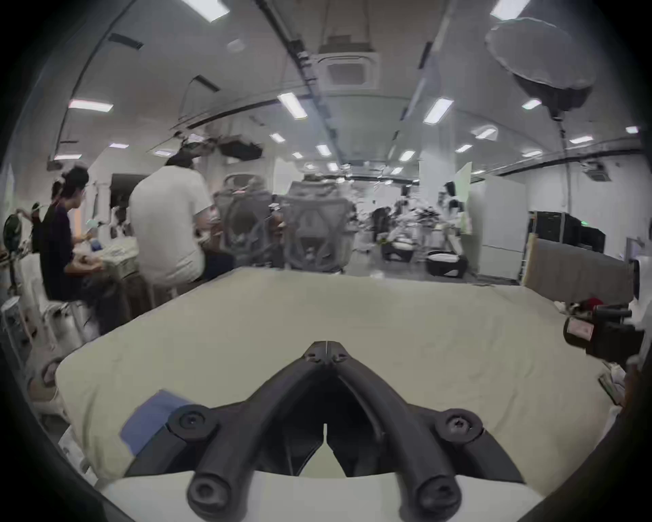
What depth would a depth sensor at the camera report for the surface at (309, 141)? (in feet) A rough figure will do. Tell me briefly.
Maybe 22 ft.
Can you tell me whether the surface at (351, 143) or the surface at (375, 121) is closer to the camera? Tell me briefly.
The surface at (375, 121) is the nearer one.
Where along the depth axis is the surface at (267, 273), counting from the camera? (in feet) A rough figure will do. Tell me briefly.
Close to 3 ft.
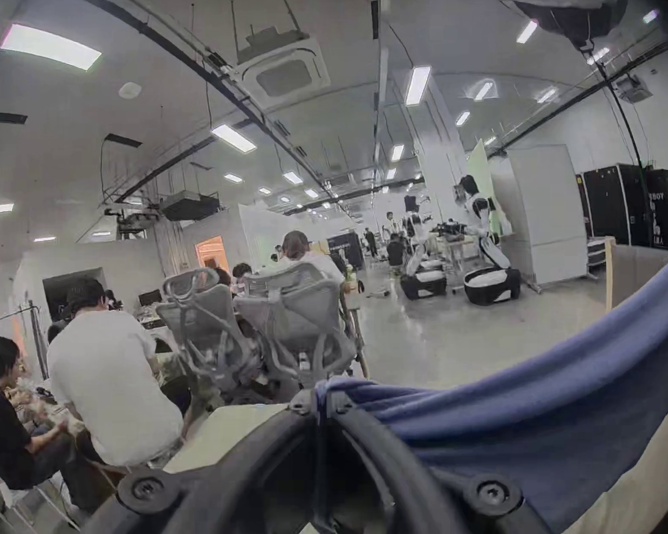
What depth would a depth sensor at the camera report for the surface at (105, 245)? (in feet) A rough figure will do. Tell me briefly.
Maybe 15 ft.
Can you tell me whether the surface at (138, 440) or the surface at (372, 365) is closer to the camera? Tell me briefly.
The surface at (138, 440) is the nearer one.
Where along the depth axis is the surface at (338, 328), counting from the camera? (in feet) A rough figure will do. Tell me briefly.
Close to 4 ft.
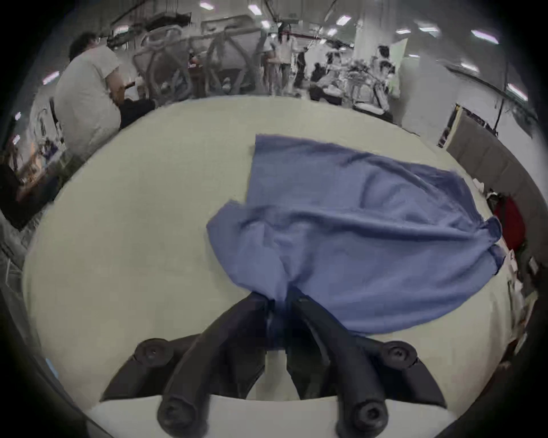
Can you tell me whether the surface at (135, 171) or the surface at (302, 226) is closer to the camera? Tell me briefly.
The surface at (302, 226) is the nearer one.
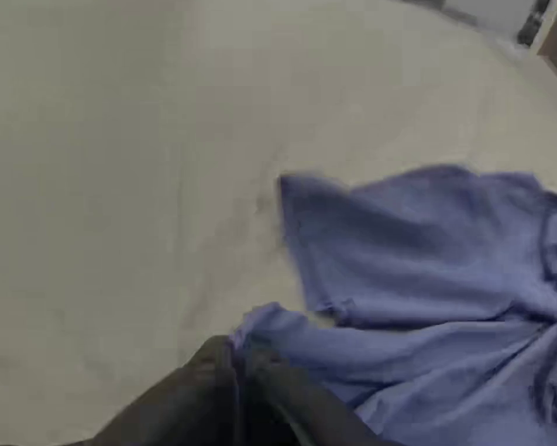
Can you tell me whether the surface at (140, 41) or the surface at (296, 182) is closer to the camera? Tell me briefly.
The surface at (296, 182) is the nearer one.
